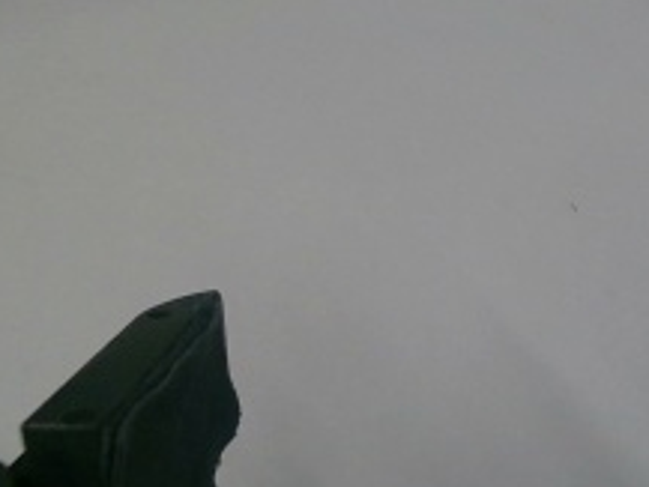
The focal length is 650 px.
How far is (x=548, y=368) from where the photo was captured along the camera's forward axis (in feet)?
0.605

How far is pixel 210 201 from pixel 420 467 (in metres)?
0.109

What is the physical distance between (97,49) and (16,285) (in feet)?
0.376

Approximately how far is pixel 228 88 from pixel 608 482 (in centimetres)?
19.2

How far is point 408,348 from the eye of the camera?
0.611 ft

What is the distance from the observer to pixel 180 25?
28.4 centimetres

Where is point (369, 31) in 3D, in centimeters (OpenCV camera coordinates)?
(2.1, -9.4, 29.6)

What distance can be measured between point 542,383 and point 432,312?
39 mm

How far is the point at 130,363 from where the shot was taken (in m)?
0.077

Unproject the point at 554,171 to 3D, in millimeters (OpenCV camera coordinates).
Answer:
(89, -28, 244)

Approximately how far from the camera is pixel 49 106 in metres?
0.243

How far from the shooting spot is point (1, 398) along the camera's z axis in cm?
16.9

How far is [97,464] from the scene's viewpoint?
0.213 ft

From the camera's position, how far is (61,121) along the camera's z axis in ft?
0.784

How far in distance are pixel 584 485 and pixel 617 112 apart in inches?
6.91

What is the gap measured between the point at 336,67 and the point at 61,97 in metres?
0.104

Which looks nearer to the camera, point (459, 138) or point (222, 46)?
point (459, 138)

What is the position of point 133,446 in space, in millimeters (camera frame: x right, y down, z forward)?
(-19, 21, 68)

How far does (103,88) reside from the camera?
0.828 ft

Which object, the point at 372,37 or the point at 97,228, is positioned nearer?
the point at 97,228

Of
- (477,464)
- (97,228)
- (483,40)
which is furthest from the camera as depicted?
(483,40)

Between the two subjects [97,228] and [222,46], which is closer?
[97,228]

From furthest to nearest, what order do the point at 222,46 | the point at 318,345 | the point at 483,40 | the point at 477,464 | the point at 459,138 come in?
the point at 483,40 → the point at 222,46 → the point at 459,138 → the point at 318,345 → the point at 477,464
